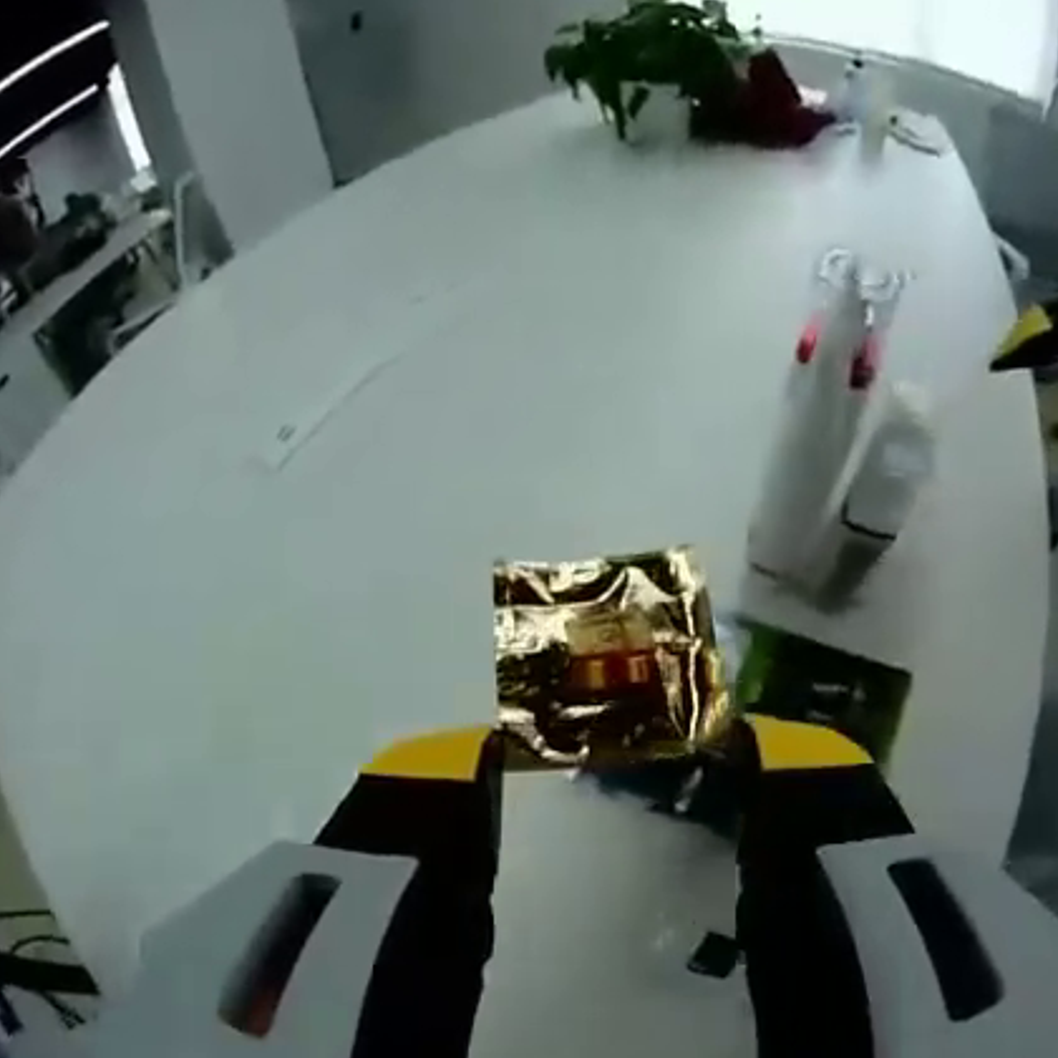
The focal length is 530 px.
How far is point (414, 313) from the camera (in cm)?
51.4
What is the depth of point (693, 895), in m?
0.189
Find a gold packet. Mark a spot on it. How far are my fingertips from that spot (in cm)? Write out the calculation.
Where the fingertips would meet: at (575, 686), depth ≈ 12.4 cm
Gold packet: at (610, 681), depth ≈ 13.4 cm
Ahead = object depth − fingertip depth = 13.4 − 12.4 = 1.0 cm
Right of the fingertips ≈ 0.9 cm
Down from the fingertips ≈ 0.2 cm
Distance = √(ahead² + right² + down²) = √(1.0² + 0.9² + 0.2²) = 1.4 cm
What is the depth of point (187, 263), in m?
1.231
